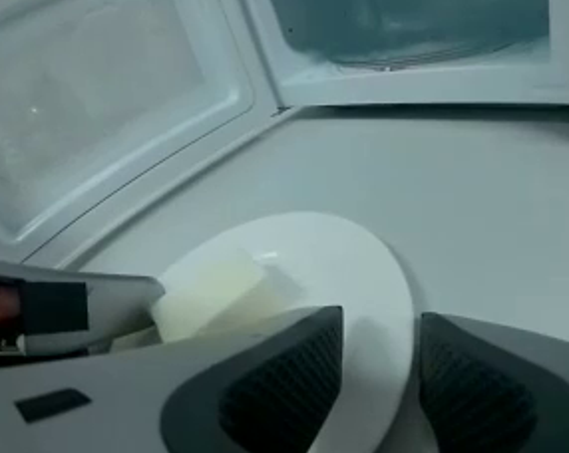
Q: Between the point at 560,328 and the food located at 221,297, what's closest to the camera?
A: The point at 560,328, by the look of it.
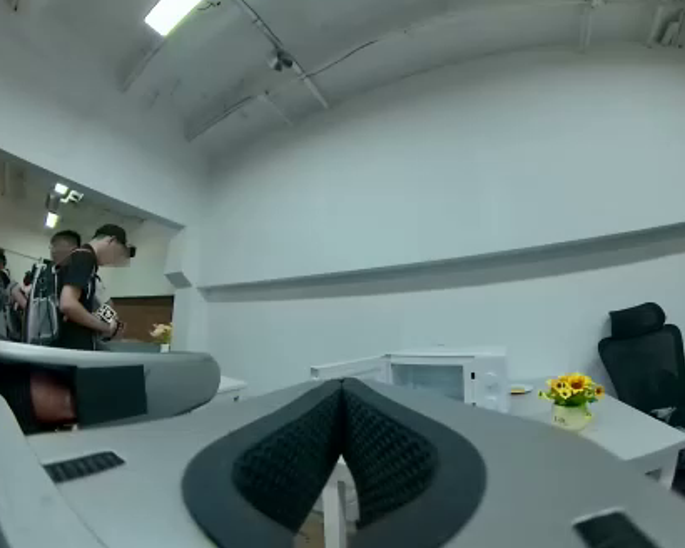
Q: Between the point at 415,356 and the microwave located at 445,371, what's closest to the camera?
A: The point at 415,356, by the look of it.
